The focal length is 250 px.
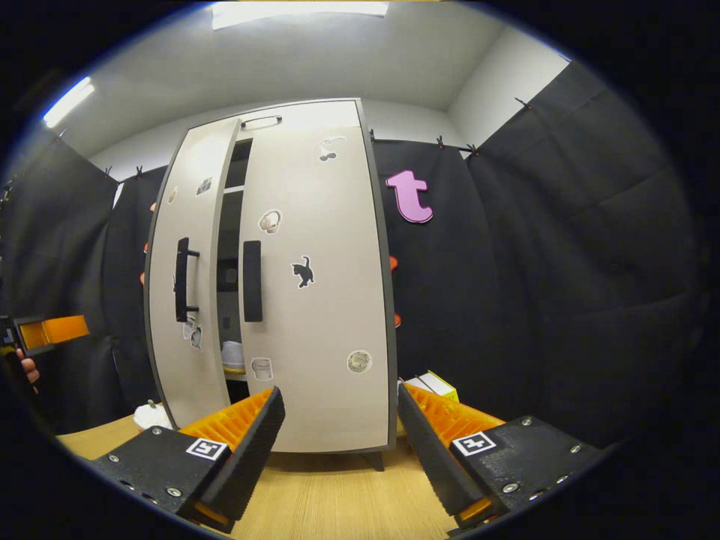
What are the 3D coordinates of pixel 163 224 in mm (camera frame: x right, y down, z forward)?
(-446, -124, 405)

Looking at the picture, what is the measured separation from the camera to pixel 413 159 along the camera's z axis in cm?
112.7

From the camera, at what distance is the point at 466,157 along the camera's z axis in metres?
1.215

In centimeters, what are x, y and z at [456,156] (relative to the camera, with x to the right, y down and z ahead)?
(56.9, -73.7, 116.3)

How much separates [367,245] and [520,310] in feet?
2.598

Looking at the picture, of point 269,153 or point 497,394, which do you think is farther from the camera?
point 497,394

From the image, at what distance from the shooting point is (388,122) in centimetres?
187.7

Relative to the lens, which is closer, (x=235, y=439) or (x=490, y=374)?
(x=235, y=439)

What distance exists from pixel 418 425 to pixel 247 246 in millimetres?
386

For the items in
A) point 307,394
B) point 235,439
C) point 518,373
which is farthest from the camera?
point 518,373

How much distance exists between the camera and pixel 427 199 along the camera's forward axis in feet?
3.517

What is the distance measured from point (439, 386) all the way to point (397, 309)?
0.475 m

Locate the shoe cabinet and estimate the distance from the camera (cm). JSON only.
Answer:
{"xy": [305, 120], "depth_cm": 52.1}

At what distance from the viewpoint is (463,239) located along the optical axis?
40.05 inches

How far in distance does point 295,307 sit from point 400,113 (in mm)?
2476

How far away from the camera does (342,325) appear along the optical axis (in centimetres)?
42.8

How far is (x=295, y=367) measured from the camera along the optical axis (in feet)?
1.310

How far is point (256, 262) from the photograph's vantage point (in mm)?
383
